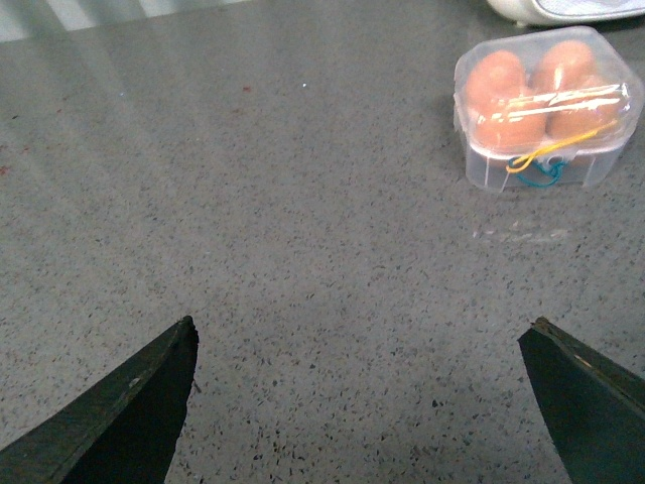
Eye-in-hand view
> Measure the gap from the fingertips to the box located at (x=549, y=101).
22.1 centimeters
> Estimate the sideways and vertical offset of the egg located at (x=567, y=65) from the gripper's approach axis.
15.6 centimeters to the right, 4.2 centimeters up
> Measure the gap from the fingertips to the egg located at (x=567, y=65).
26.8 centimeters
